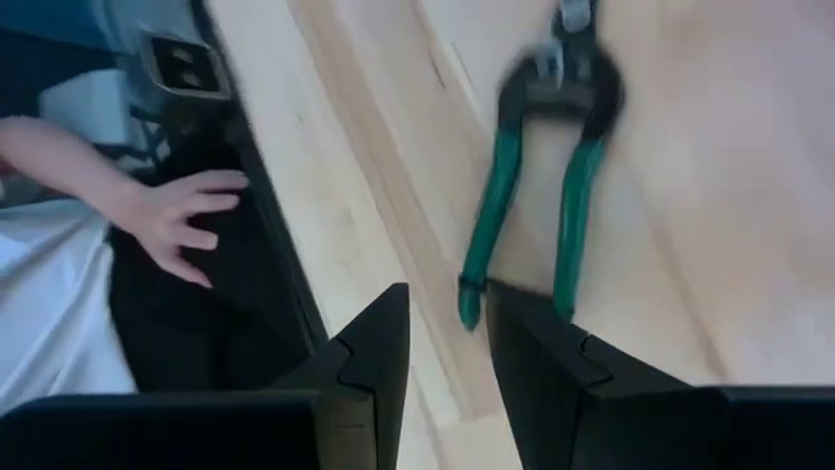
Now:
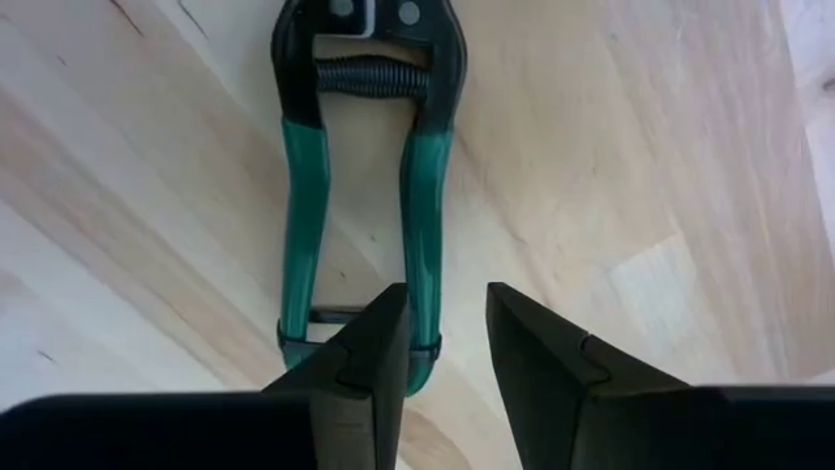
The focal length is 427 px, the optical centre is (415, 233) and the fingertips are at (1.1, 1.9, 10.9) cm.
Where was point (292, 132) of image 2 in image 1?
[499, 140]
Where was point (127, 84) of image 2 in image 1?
[429, 112]
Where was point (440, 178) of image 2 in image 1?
[588, 179]
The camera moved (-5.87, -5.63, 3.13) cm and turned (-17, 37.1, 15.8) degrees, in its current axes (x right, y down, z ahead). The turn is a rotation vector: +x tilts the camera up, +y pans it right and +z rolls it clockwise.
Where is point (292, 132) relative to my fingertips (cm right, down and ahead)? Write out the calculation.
Match in image 1: (499, 140)
Lens distortion: small
Corrected for the turn = (499, 140) rotated by (17, -37.1, -15.8) degrees = (139, -11)
Parallax in x = 139 - 292 = -153 px
Pixels from centre = 139 - 415 = -276 px
Depth = (focal length × move right - pixels from centre × move ahead) / parallax = (427 × (-5.87) - (-276) × 3.13) / (-153) = (-2506.49 - (-863.88)) / (-153) = -1642.61 / (-153) = 10.7 cm
Right of the camera = (x - centre x) × depth / focal length = (292 - 415) × 10.7 / 427 = -3.1 cm
Down from the camera = (y - centre y) × depth / focal length = (132 - 233) × 10.7 / 427 = -2.5 cm
From the fingertips = (right, down, depth) - fingertips = (-3.1, -2.5, 10.7) - (1.1, 1.9, 10.9) = (-4.2, -4.4, -0.2) cm
Is that point where the fingertips would close? no
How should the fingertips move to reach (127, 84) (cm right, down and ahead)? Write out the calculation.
Match in image 1: (429, 112)
Lens distortion: small
Corrected for the turn = (429, 112) rotated by (17, -37.1, -15.8) degrees = (8, -55)
Parallax in y = -55 - 84 = -139 px
Pixels from centre = -55 - 233 = -288 px
Depth = (focal length × move down - pixels from centre × move ahead) / parallax = (427 × (-5.63) - (-288) × 3.13) / (-139) = (-2404.01 - (-901.44)) / (-139) = -1502.57 / (-139) = 10.8 cm
Right of the camera = (x - centre x) × depth / focal length = (127 - 415) × 10.8 / 427 = -7.3 cm
Down from the camera = (y - centre y) × depth / focal length = (84 - 233) × 10.8 / 427 = -3.8 cm
From the fingertips = (right, down, depth) - fingertips = (-7.3, -3.8, 10.8) - (1.1, 1.9, 10.9) = (-8.4, -5.7, -0.1) cm
Is that point where the fingertips would close? no
